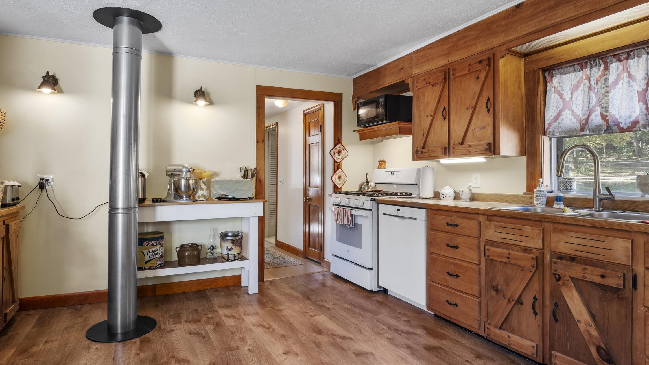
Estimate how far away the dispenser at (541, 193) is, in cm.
240.7
